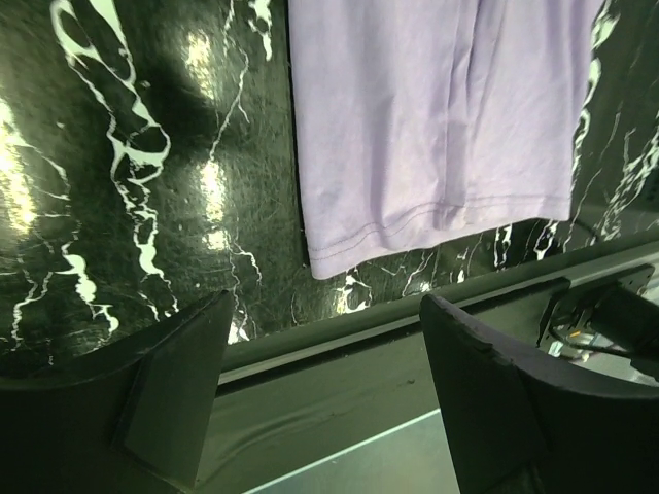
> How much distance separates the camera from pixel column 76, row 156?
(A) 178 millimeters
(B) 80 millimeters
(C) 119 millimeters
A
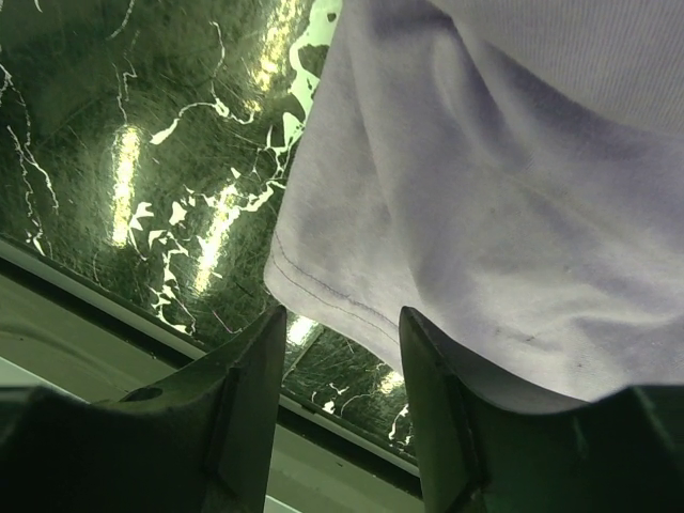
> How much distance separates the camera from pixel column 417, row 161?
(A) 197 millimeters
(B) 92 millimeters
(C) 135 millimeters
C
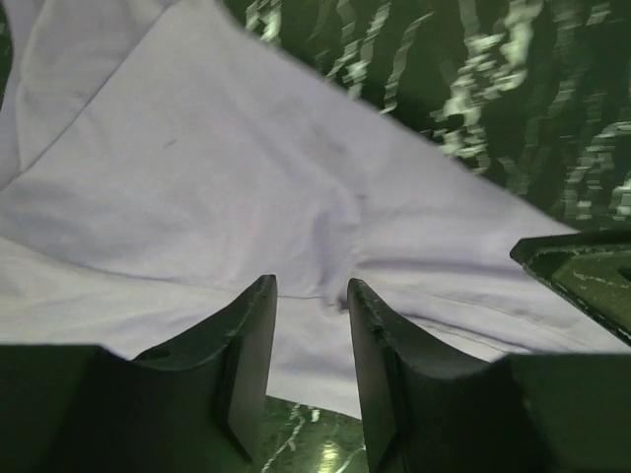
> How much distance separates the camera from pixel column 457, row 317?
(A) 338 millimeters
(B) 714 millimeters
A
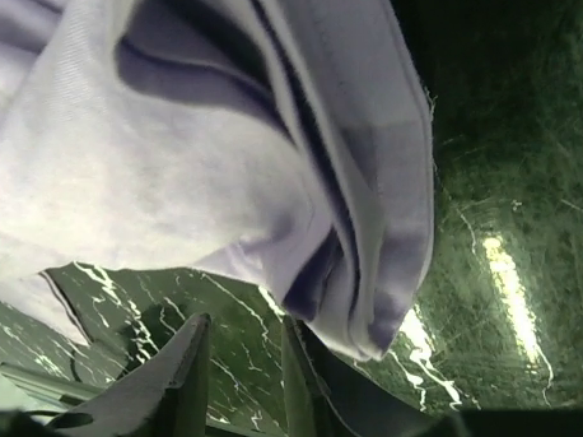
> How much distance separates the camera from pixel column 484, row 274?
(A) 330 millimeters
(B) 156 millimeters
B
